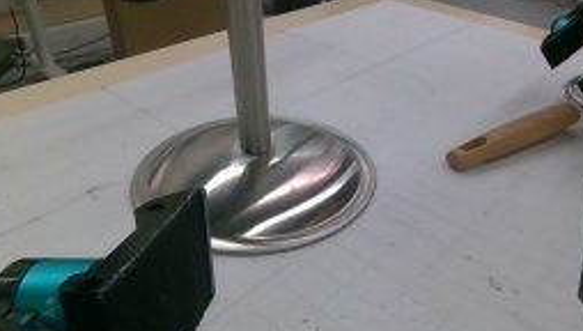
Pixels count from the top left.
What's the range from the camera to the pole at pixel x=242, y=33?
0.270 meters

